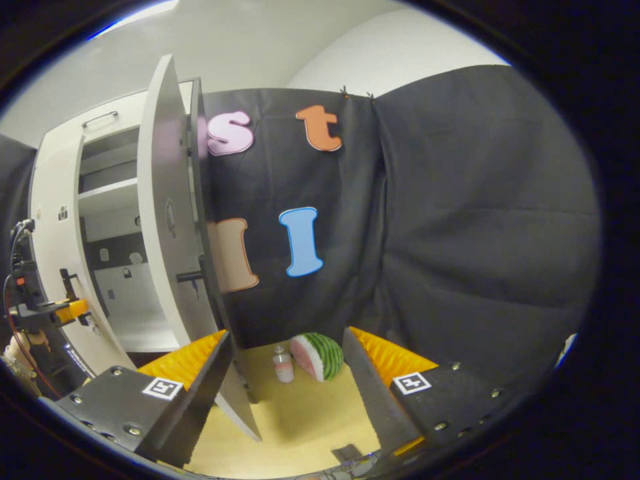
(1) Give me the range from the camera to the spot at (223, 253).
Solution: 60.4 centimeters
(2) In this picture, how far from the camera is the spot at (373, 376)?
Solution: 8.2 centimeters
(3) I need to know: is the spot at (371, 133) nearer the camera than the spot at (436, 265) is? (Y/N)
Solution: N
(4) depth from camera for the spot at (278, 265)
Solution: 66.9 centimeters
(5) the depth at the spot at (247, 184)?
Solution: 61.0 centimeters
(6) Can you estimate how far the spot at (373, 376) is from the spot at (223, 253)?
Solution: 61.2 centimeters
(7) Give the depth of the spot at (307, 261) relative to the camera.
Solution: 69.0 centimeters
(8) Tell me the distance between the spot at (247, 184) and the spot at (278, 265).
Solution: 30.4 centimeters
